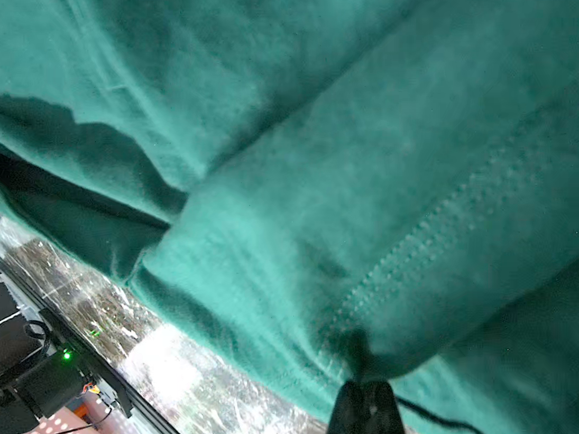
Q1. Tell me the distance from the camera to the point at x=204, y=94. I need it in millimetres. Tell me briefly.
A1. 96 millimetres or so.

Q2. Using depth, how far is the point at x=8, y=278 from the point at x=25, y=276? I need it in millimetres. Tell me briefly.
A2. It comes to 156 millimetres.

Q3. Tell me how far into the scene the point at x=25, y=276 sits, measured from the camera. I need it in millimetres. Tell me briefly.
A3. The camera is 622 millimetres from the point at x=25, y=276.

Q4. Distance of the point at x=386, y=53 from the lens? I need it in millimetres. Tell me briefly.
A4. Roughly 63 millimetres.

